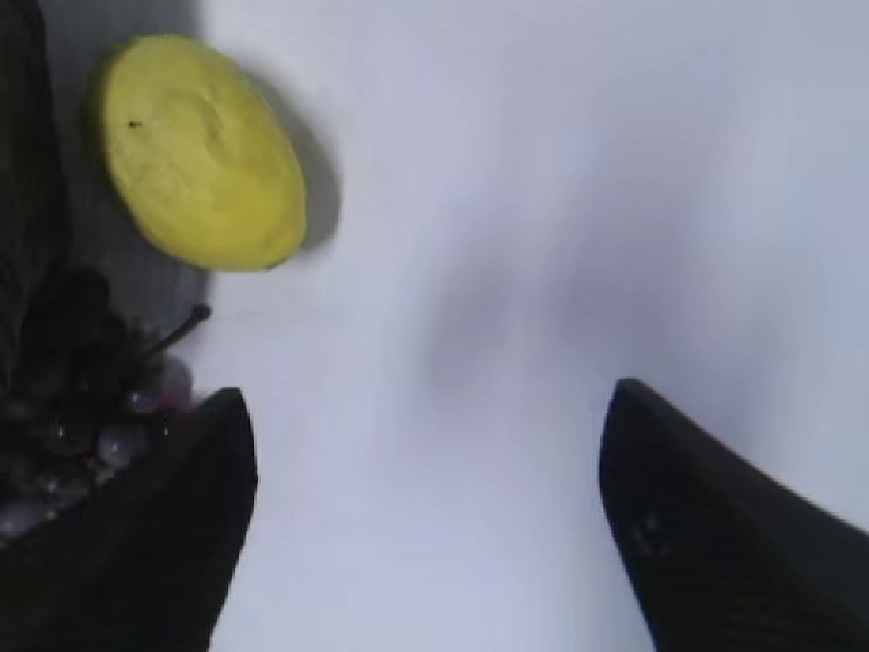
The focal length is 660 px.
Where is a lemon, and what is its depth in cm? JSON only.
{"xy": [201, 152], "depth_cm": 19.5}
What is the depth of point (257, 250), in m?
0.22
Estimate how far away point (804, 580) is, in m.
0.07
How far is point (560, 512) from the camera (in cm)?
30.3
